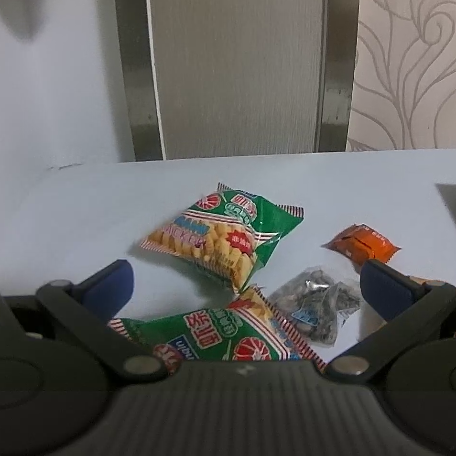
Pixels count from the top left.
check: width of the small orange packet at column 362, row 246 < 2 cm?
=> no
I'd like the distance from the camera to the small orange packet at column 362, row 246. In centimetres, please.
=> 35.1 cm
